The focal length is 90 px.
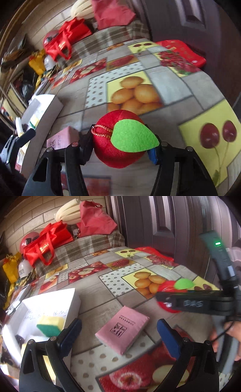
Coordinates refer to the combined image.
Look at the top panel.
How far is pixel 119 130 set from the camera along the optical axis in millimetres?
74

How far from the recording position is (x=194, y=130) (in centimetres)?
9.1

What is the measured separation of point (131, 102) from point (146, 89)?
4.0 centimetres

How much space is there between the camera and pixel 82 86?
263mm

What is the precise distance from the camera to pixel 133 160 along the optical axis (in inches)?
3.03

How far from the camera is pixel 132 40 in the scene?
44.6 centimetres

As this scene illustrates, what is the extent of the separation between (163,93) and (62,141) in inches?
7.43

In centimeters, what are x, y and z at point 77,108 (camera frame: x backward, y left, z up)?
(-20.7, 10.2, -1.4)

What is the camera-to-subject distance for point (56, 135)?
0.130m

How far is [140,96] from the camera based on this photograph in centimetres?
16.6

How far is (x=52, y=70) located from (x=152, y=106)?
93.0 cm

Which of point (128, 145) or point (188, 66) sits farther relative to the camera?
point (188, 66)

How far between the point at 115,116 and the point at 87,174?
0.099 metres

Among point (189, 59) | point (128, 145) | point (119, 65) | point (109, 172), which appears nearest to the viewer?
point (128, 145)

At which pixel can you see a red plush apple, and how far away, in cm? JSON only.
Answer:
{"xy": [120, 140], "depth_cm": 6.9}

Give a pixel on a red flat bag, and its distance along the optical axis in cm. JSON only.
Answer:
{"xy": [182, 51], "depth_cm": 39.0}

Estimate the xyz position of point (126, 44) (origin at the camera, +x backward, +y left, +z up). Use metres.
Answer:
(-0.420, -0.036, 0.302)

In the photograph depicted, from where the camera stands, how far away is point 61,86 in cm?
34.7

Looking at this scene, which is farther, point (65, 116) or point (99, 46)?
point (99, 46)
